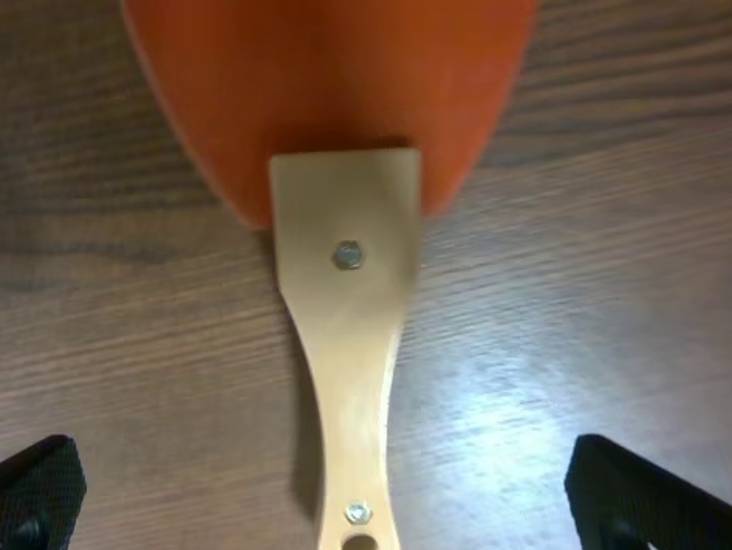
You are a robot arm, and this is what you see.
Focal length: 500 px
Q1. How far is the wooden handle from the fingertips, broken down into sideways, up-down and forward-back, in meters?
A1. 0.007 m right, 0.040 m up, 0.043 m forward

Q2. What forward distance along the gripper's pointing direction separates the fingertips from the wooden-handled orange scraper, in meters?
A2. approx. 0.051 m

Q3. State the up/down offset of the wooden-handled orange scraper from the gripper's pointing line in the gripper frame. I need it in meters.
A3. 0.060 m up

